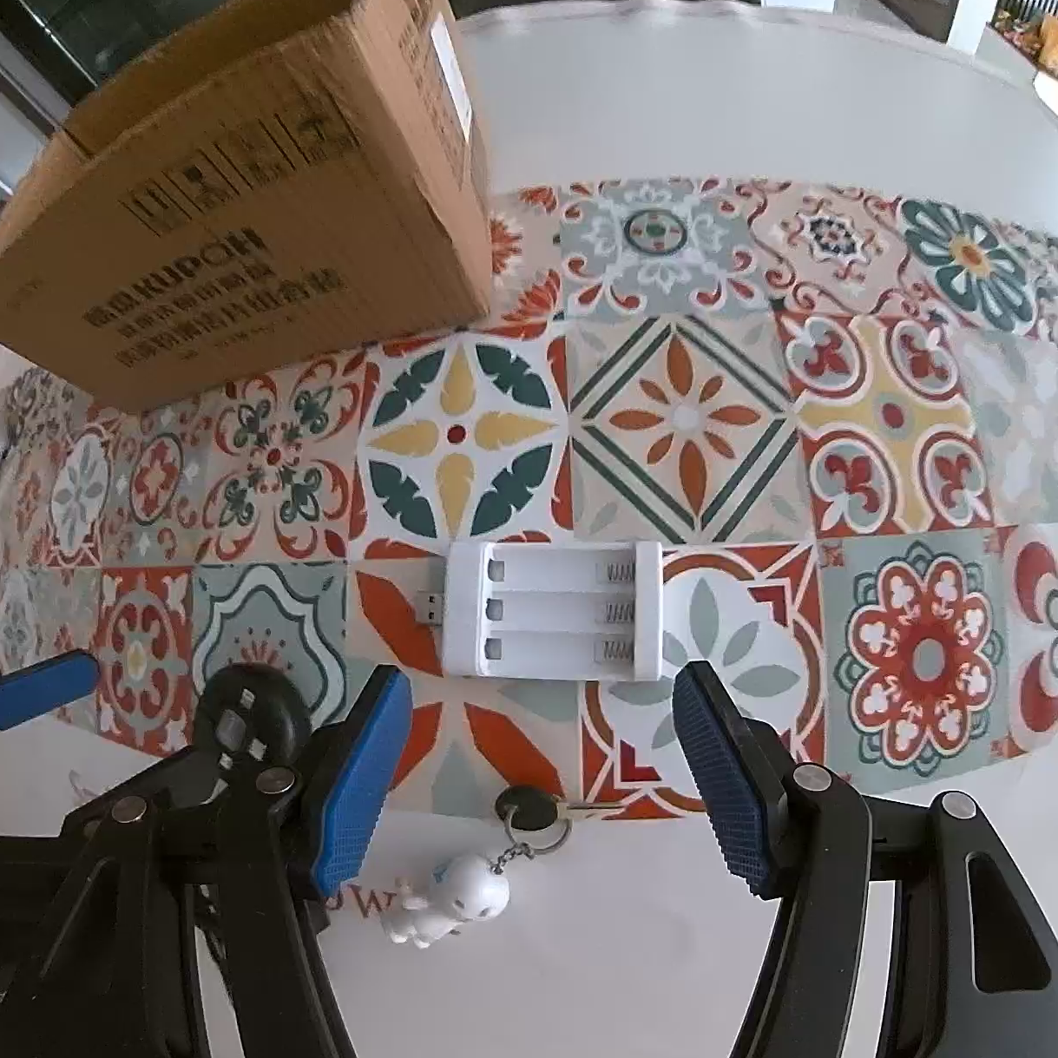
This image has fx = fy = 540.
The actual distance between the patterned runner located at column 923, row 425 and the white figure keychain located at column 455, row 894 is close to 25.3 cm.
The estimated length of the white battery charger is 7.4 cm.
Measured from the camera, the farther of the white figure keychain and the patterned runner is the patterned runner.
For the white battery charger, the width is 4.7 cm.
